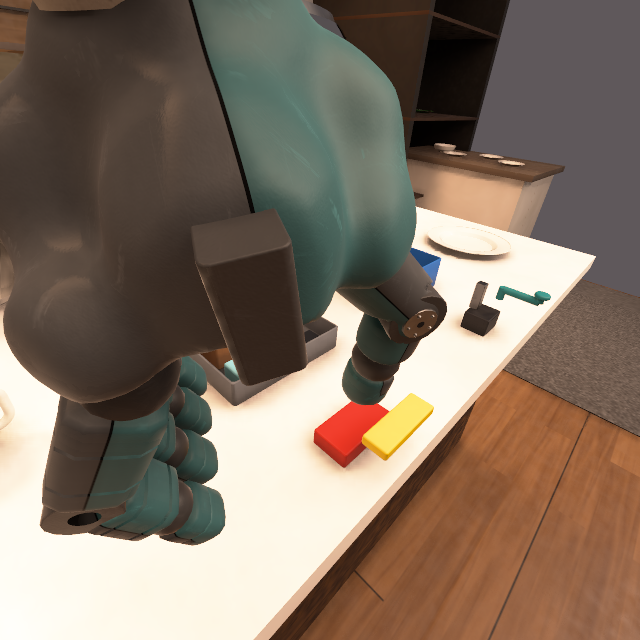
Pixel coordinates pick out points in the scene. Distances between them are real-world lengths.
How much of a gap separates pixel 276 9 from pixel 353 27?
3011mm

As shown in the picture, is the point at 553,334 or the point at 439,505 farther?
the point at 553,334

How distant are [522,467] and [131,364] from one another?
5.737 feet

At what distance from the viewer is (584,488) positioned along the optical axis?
55.58 inches

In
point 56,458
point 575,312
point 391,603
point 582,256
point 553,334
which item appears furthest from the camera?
point 575,312

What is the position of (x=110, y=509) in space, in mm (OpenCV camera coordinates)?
(-72, 65, 124)

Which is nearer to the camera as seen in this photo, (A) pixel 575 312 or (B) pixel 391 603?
(B) pixel 391 603

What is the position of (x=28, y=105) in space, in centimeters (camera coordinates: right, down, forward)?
(-6.3, -4.6, 7.8)

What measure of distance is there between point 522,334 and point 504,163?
2353mm

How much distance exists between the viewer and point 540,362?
6.761 ft

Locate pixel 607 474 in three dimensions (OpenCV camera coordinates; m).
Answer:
(1.173, 0.630, 1.472)

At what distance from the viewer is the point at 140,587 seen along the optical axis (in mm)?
328

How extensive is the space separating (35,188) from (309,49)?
7.0cm

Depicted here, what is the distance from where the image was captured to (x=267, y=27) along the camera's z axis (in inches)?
2.88

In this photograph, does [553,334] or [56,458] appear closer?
[56,458]

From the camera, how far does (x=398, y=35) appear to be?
7.316ft

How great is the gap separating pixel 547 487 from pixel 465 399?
1197 millimetres

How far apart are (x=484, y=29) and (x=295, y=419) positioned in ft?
11.473

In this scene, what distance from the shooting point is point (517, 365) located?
2024 mm

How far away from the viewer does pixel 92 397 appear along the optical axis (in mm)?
78

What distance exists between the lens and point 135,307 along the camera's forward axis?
0.072 meters

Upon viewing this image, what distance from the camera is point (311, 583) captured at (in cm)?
35.8

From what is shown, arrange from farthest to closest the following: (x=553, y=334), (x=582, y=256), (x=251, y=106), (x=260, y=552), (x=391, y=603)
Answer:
(x=553, y=334)
(x=582, y=256)
(x=391, y=603)
(x=260, y=552)
(x=251, y=106)
